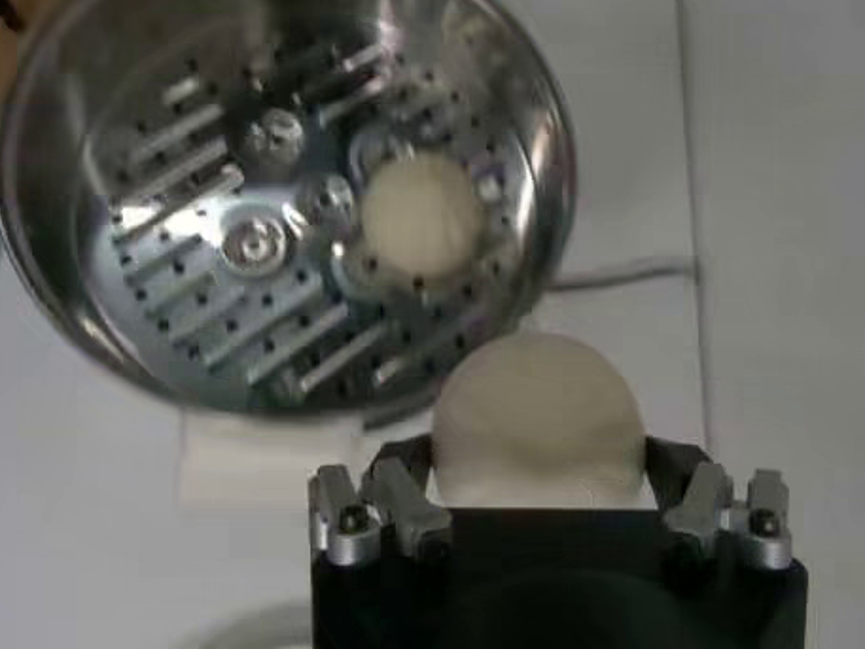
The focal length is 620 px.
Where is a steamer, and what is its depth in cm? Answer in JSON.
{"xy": [282, 173], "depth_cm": 39.5}
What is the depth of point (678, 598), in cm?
13.6
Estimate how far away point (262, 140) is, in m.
0.40
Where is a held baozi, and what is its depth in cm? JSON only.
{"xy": [532, 419], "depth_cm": 22.4}
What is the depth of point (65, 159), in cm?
35.2
